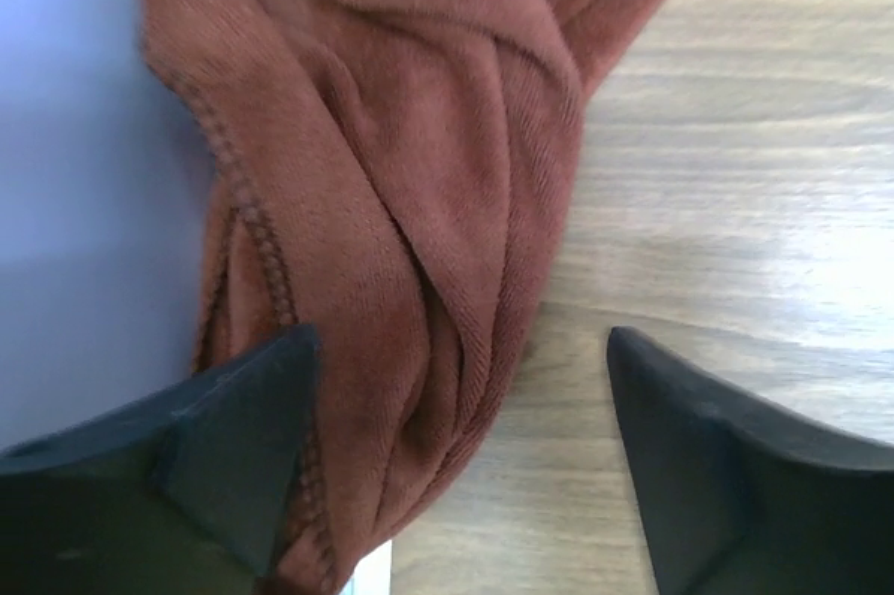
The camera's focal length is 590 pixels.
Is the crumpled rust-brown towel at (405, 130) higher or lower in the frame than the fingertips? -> higher
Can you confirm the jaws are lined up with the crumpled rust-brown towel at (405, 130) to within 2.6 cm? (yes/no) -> no
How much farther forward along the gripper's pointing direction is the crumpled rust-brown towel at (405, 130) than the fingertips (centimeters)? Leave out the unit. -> 3.9
